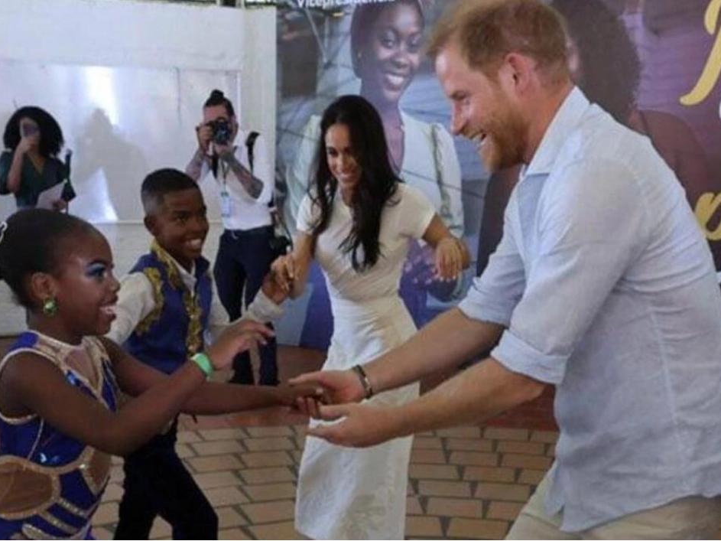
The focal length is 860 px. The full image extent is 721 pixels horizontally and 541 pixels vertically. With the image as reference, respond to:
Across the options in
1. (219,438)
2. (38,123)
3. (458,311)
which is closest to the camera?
(458,311)

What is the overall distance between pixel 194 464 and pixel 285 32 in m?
3.67

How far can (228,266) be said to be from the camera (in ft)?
18.7

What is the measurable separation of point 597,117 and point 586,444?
58 cm

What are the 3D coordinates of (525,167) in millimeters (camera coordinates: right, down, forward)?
(319, -199, 1673)

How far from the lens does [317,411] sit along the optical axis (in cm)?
202

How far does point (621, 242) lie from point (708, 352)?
277 mm

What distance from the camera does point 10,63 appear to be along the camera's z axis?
6.54m

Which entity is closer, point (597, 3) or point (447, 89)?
point (447, 89)

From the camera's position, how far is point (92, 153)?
6.85m

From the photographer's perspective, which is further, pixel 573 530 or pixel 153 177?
pixel 153 177

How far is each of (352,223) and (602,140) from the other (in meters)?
1.70

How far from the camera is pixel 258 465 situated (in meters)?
4.16

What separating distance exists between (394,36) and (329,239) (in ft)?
11.1

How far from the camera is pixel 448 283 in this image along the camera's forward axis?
603 centimetres

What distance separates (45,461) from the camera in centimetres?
179

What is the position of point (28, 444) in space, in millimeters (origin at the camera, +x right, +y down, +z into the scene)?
(-691, 362, 1785)

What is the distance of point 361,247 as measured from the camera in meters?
3.06

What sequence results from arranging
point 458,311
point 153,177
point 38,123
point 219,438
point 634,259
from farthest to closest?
point 38,123 → point 219,438 → point 153,177 → point 458,311 → point 634,259

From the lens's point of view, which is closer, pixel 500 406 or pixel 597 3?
pixel 500 406

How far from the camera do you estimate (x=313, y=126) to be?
649 cm

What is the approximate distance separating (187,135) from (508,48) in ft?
19.3

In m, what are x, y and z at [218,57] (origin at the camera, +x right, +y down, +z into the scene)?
(-1.17, -1.76, 7.10)
